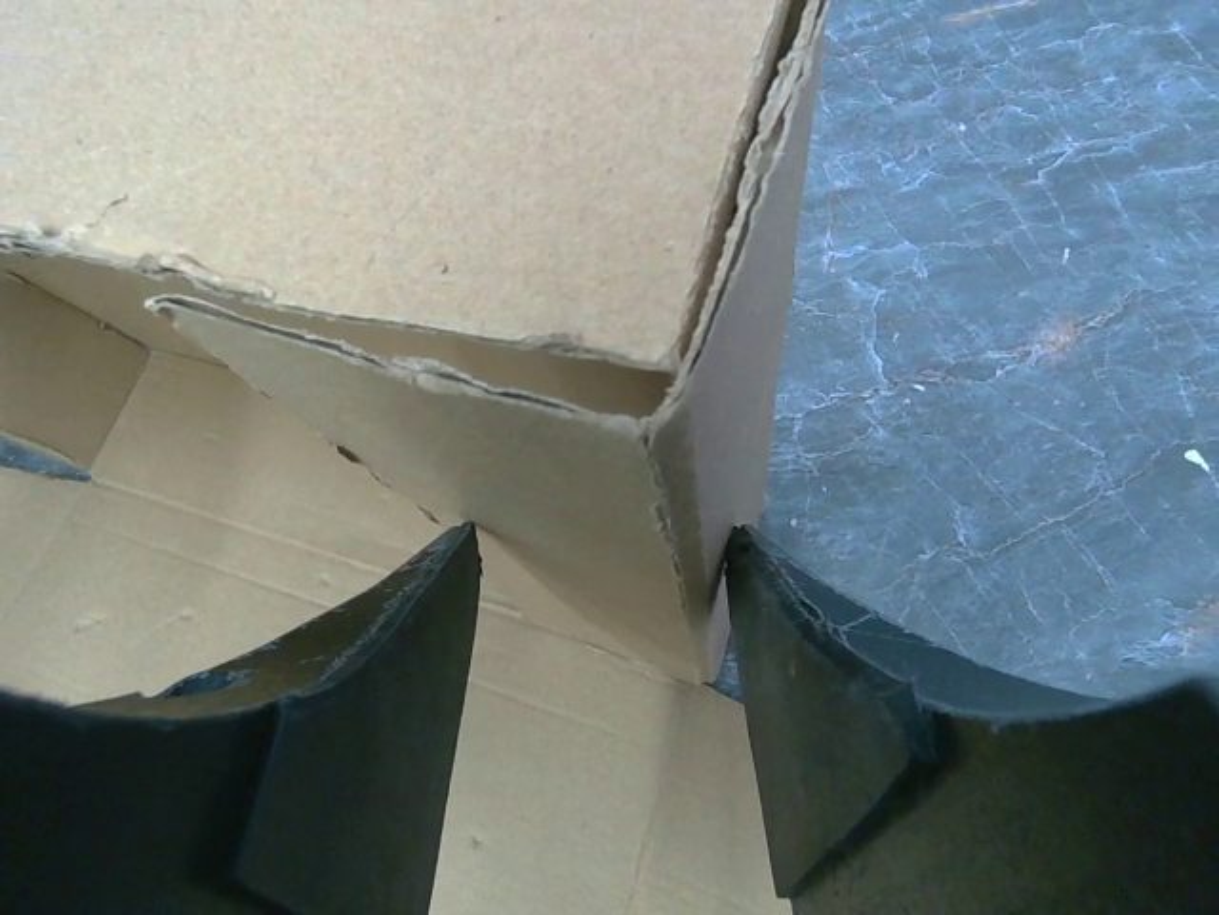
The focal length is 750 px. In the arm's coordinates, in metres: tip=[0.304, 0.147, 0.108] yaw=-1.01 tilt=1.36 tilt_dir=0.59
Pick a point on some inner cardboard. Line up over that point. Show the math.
Inner cardboard: at (221, 525)
Spot straight below the gripper: (600, 544)
Error right in the picture ≈ -0.160 m
Error up in the picture ≈ 0.051 m
Picture right, in the arm's axes = (cos(yaw), sin(yaw)) = (cos(-1.01), sin(-1.01)) = (0.532, -0.847)
Picture up, in the arm's axes = (-sin(yaw), cos(yaw)) = (0.847, 0.532)
Move = error right · picture right + error up · picture up = -0.160 · (0.532, -0.847) + 0.051 · (0.847, 0.532) = (-0.042, 0.163) m
New position = tip + move = (0.304, 0.147) + (-0.042, 0.163) = (0.262, 0.310) m
Length of the move = √((-0.042)² + 0.163²) = 0.168 m
Lined up already (within 0.02 m)? 0.168 ≥ 0.02, so no
